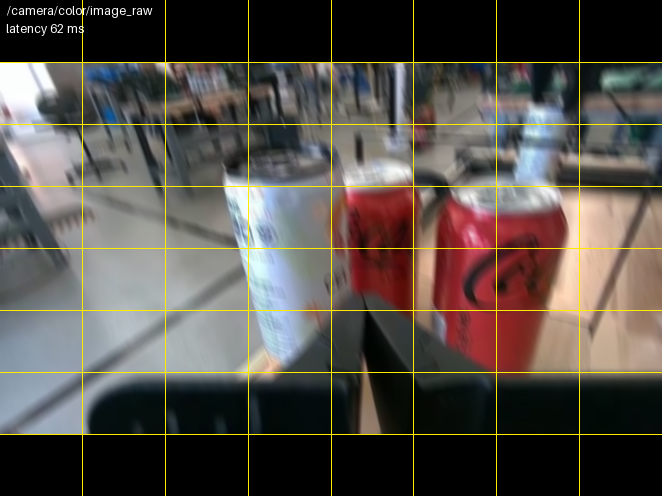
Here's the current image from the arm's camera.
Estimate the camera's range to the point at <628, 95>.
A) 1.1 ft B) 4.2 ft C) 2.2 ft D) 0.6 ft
B) 4.2 ft
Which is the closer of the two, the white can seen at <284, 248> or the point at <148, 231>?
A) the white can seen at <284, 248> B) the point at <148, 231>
A) the white can seen at <284, 248>
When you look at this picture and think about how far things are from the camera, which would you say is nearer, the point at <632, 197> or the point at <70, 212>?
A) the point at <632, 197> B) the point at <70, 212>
A) the point at <632, 197>
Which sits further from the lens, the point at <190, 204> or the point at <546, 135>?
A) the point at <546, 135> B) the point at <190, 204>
B) the point at <190, 204>
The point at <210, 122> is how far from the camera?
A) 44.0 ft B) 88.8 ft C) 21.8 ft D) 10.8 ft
D) 10.8 ft
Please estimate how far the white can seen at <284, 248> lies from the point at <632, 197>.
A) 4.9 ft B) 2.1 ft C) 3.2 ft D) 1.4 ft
B) 2.1 ft
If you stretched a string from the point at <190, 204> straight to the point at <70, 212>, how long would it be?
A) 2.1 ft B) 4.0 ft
B) 4.0 ft
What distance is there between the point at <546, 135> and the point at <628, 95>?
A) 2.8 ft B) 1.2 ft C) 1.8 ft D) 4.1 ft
D) 4.1 ft
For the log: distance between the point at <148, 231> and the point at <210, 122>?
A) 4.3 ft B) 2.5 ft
A) 4.3 ft
